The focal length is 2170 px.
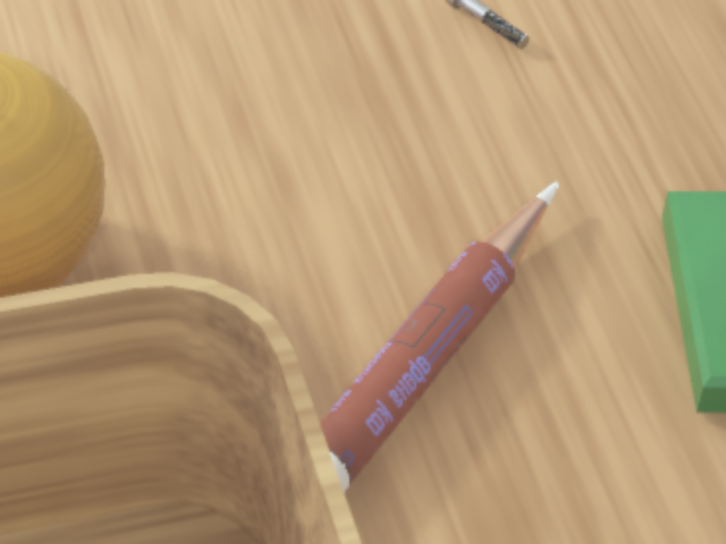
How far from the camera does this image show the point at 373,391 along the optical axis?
1.850 ft

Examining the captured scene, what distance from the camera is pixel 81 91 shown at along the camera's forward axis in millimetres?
657

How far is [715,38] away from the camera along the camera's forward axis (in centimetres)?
68.8

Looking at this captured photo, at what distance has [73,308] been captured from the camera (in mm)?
489

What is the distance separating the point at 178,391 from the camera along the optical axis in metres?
0.519

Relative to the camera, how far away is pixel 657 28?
69.0cm

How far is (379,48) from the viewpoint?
2.220ft

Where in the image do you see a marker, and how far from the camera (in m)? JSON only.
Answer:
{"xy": [427, 341], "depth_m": 0.577}

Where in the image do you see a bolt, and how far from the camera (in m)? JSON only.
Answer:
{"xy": [484, 14], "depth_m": 0.681}

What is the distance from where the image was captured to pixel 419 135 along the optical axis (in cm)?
65.2
